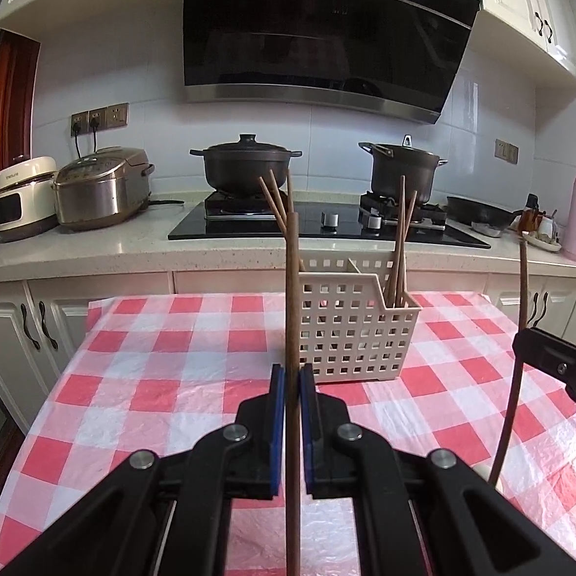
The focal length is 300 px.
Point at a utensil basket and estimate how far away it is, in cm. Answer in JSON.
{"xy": [352, 336], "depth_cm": 33.0}
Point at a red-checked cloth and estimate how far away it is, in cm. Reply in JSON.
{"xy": [161, 370], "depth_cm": 36.7}
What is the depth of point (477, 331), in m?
0.484
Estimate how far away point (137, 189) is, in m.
0.759
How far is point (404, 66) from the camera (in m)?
0.731
